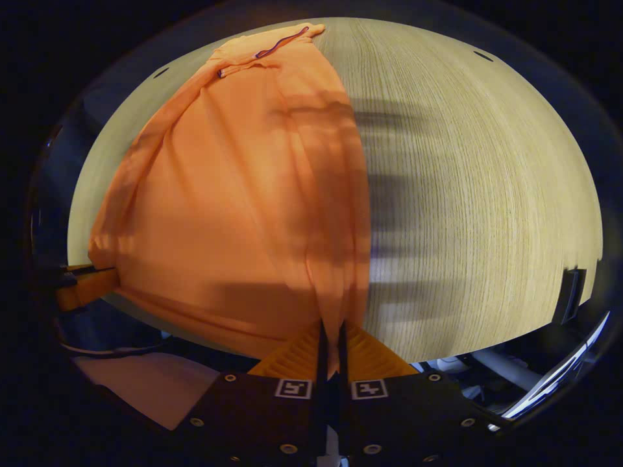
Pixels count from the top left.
> Can you tell how much farther the camera is from point (254, 255) than from point (232, 380)? A rough figure will do. Use a full sentence.
Taking point (232, 380) as the reference, point (254, 255) is farther away by 8 centimeters.
> Camera distance of point (215, 338)? A rough figure will do. Use a full sentence.
The depth of point (215, 338) is 14 centimeters.
> Using depth, how far is point (254, 255) from point (392, 218)? A rough figure will do. Use a full sentence.
As the crow flies, point (254, 255) to point (392, 218) is 10 centimeters.
> Tell me how far it is between point (215, 338) and point (167, 250). A rough figure will do. Use a full sentence.
The distance of point (215, 338) from point (167, 250) is about 10 centimeters.
> Which object has the greater depth, point (392, 218) or point (167, 250)? Use a full sentence.
Of the pair point (392, 218) and point (167, 250), the one farther out is point (167, 250).
> what is distance between point (196, 290) and point (249, 123)
A rough figure will do. Use a full sentence.
Point (196, 290) and point (249, 123) are 16 centimeters apart.
> Point (249, 123) is how far from the camera? A rough figure will do. Use a full sentence.
The camera depth at point (249, 123) is 14 centimeters.
